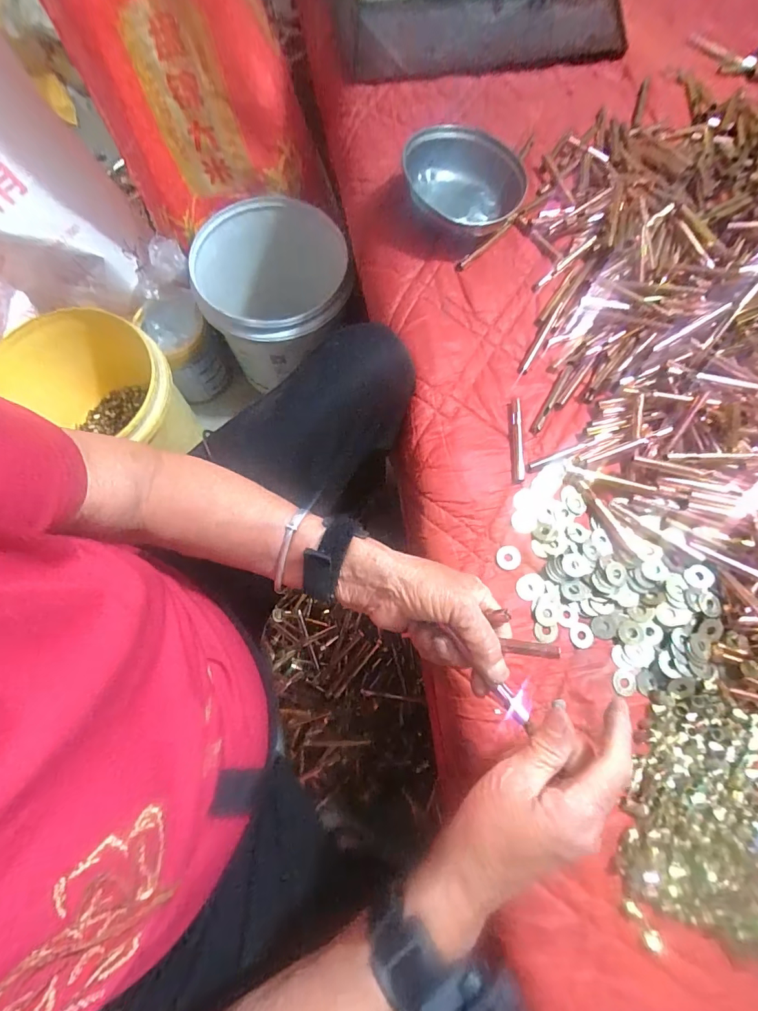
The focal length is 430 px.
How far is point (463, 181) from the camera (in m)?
0.479
